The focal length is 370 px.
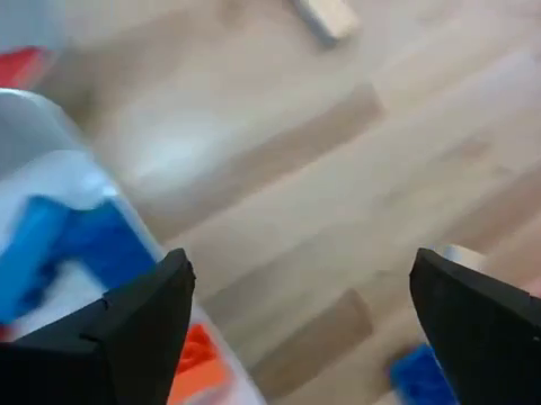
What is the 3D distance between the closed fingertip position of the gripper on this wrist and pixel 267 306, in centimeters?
14.5

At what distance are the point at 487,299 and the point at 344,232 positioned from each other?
186 millimetres

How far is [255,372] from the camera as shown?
24.1 centimetres

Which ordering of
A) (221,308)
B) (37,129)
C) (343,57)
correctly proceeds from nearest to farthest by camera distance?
1. (37,129)
2. (221,308)
3. (343,57)

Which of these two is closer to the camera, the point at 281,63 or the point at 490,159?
the point at 281,63

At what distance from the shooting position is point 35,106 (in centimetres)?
14.7

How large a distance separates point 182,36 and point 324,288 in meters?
0.194

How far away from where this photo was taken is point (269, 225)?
0.811 feet

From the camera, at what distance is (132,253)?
0.190 metres

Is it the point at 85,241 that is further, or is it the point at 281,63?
the point at 281,63

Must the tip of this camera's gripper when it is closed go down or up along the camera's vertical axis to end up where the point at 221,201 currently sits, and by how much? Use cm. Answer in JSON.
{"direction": "up", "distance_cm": 2.0}

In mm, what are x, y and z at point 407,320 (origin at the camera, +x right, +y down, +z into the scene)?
(101, 87, 269)

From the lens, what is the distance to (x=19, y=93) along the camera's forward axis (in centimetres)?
14.1

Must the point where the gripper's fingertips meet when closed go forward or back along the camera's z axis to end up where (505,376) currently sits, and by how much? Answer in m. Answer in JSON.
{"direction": "back", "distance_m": 0.041}

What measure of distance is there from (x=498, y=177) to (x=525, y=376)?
0.887 ft

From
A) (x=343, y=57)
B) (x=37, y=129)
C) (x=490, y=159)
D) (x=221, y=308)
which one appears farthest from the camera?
(x=490, y=159)

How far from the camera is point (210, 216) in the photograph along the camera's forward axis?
238 millimetres

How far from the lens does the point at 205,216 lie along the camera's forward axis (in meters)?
0.237

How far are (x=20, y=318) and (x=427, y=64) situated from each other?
1.060 feet

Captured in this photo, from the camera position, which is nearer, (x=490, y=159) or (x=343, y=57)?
(x=343, y=57)

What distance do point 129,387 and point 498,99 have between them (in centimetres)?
33.1

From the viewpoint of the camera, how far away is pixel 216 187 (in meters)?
0.240

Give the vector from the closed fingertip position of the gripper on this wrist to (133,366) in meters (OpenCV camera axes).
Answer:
(-0.035, 0.011, -0.042)

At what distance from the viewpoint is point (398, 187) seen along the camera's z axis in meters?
0.271

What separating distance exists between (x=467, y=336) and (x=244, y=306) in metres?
0.177

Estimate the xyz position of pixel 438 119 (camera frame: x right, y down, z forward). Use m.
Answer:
(0.129, -0.063, 0.280)

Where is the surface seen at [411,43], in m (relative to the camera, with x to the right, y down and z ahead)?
(0.107, -0.121, 0.277)
